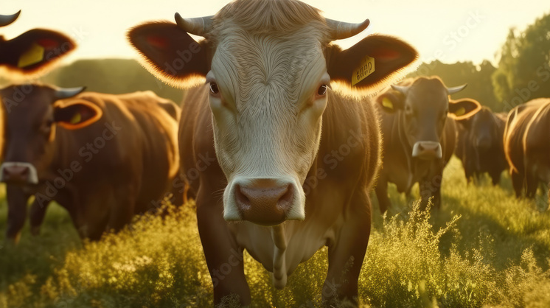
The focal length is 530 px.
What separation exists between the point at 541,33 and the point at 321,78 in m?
30.2

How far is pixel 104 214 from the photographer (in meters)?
6.93

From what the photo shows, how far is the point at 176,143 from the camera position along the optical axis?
8838 millimetres

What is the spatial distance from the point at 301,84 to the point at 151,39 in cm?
109

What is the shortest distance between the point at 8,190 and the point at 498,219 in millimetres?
6815

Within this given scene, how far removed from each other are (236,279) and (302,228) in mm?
546

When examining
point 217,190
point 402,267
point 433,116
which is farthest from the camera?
point 433,116

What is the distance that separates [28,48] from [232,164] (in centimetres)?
195

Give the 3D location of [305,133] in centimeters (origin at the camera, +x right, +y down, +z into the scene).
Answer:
(17, -11, 292)

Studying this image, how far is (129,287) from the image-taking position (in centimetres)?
424

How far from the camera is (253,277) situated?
4311mm

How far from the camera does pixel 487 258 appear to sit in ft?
16.1

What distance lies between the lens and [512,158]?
12226mm

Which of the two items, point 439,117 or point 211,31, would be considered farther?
point 439,117

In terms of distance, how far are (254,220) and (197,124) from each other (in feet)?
4.59

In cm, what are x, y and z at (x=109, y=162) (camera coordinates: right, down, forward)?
(-221, 11, 697)

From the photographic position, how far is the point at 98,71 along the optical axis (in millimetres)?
27008

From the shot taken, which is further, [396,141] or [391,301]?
[396,141]

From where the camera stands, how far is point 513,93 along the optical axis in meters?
30.6

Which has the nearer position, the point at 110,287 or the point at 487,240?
the point at 110,287

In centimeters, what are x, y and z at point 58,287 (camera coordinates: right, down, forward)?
(-202, 125, 482)

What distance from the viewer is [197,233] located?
5.33 m

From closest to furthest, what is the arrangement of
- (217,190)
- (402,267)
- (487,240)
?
(217,190), (402,267), (487,240)
